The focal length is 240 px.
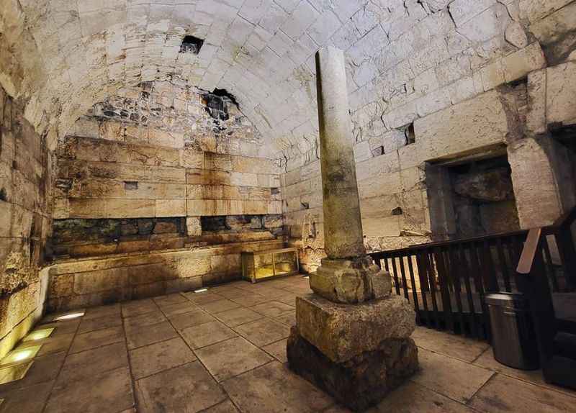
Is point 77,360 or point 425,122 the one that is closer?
point 77,360

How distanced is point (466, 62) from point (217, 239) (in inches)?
220

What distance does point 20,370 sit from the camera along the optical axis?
221cm

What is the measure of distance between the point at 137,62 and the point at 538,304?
21.7 feet

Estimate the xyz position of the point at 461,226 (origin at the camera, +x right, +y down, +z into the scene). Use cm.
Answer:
(281, 32, 386)

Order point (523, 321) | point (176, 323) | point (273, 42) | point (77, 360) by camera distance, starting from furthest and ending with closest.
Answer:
1. point (273, 42)
2. point (176, 323)
3. point (77, 360)
4. point (523, 321)

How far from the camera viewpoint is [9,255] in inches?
101

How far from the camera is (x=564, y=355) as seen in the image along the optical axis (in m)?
1.75

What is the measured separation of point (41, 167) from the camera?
3.59m

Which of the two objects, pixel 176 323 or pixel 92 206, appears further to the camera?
pixel 92 206

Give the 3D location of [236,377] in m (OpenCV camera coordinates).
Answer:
(-0.42, 1.40, 1.95)

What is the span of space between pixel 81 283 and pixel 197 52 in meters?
4.93

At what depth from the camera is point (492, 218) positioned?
3.77 metres

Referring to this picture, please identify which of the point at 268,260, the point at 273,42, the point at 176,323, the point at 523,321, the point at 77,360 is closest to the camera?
the point at 523,321

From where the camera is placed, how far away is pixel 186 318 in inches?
134

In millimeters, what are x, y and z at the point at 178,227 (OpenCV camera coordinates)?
(-2504, 484, 5438)

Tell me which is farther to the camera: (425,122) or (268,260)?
(268,260)

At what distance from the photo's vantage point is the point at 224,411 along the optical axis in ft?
5.19

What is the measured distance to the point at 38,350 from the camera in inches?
102

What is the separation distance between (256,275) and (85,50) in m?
4.90

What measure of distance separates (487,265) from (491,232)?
1926mm

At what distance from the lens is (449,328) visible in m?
2.53

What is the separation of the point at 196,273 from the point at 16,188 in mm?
3208
